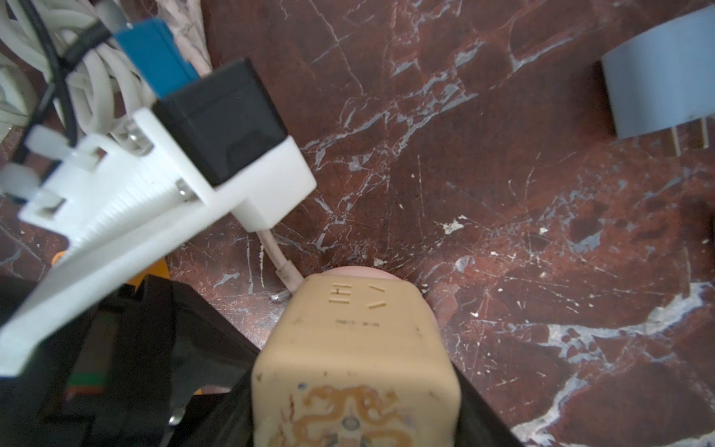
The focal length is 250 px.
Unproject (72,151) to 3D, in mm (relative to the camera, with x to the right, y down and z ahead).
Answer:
(-72, -18, 65)

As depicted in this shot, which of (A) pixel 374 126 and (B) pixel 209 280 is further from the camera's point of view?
(B) pixel 209 280

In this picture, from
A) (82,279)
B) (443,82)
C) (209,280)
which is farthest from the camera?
(209,280)

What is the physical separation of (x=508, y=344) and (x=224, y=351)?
0.163 m

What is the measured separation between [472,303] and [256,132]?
152 mm

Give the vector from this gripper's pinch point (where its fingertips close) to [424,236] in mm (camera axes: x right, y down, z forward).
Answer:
(46, -44, 63)

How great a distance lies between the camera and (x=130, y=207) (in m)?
0.075

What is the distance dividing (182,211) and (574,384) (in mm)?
230

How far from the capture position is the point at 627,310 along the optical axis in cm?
14.9

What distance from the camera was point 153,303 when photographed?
89mm

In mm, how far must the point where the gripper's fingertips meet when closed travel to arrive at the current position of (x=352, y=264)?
75

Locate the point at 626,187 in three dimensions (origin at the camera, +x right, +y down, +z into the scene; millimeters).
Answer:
(157, -20, 142)

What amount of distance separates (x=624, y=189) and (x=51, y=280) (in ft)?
0.811

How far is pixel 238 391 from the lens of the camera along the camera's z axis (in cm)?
7.5

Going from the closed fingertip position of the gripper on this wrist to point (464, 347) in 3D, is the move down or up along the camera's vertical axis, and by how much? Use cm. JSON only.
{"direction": "down", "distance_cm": 2.3}

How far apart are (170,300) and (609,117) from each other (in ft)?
0.762

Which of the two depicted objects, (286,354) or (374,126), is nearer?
(286,354)

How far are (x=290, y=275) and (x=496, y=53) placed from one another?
0.578ft

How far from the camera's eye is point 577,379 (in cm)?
15.7

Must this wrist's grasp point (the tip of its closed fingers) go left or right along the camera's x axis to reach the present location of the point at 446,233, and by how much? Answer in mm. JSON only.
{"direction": "right", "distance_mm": 60}

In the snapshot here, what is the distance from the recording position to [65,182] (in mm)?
67

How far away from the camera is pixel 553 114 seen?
142 mm

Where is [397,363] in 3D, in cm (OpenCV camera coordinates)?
(1.3, 3.4, 6.7)

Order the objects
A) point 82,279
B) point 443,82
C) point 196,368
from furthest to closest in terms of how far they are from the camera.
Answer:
point 443,82 > point 196,368 > point 82,279

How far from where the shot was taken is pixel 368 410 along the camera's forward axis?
0.066m

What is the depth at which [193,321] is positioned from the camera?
9.4cm

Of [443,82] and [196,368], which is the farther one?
[443,82]
